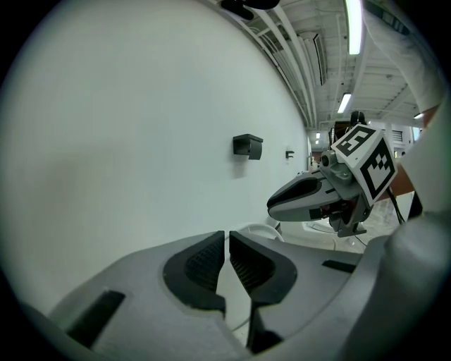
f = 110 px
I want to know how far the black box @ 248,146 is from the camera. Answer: Close to 53.5 cm.
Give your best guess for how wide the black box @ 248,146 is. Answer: That'd be about 10.9 cm.
